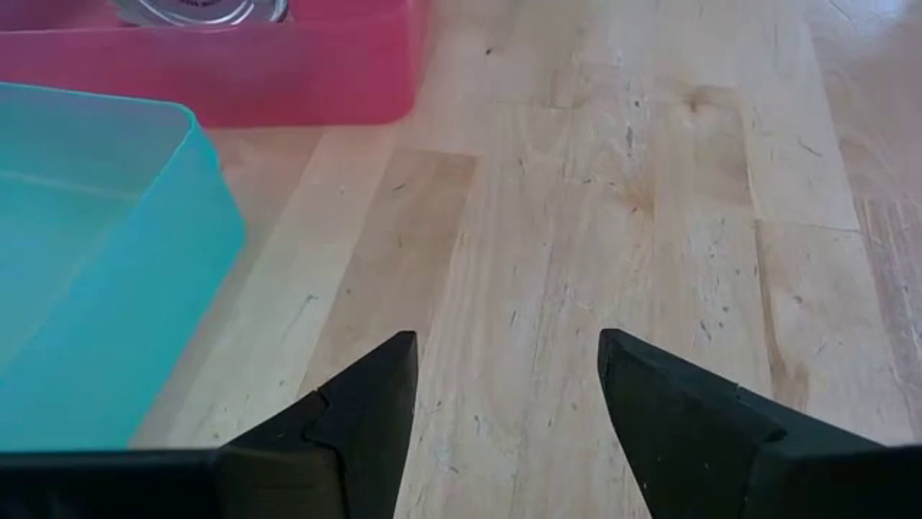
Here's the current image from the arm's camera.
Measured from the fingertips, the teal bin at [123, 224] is 14.1 centimeters away.
